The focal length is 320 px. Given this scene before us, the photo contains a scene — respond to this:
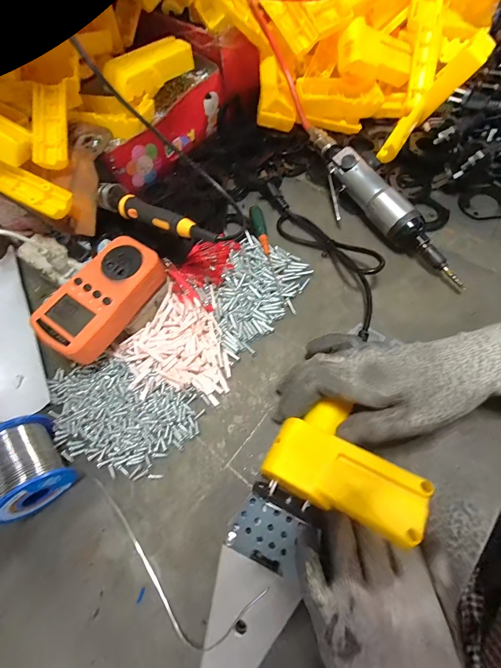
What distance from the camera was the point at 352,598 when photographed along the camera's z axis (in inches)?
8.17

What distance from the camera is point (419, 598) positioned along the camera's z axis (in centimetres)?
19.8

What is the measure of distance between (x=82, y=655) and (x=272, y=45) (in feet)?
2.15

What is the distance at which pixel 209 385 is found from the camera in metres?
0.33

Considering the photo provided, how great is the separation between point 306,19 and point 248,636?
639 mm

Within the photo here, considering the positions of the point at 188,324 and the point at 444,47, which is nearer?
the point at 188,324

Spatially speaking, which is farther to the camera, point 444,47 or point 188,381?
point 444,47

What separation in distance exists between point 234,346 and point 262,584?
20.3cm

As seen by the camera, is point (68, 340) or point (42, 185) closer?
point (68, 340)

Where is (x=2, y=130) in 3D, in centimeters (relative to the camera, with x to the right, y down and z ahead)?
(-24.3, -19.9, 31.8)

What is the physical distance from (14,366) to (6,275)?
0.431 ft

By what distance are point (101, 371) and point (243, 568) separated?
0.22m

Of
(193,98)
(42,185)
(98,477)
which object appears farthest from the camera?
(193,98)

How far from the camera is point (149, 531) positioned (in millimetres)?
280

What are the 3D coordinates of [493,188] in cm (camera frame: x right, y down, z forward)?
(30.8, -18.4, 41.2)

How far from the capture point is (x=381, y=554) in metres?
0.22

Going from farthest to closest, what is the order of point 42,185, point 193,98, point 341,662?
point 193,98, point 42,185, point 341,662

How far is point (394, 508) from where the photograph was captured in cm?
21.7

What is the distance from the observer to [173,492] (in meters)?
0.29

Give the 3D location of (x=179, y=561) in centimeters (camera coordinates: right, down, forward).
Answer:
(-5.8, 18.8, 26.8)

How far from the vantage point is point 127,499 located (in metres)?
0.29

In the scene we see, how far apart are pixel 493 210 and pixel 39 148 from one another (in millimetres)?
525

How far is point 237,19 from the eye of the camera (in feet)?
1.28
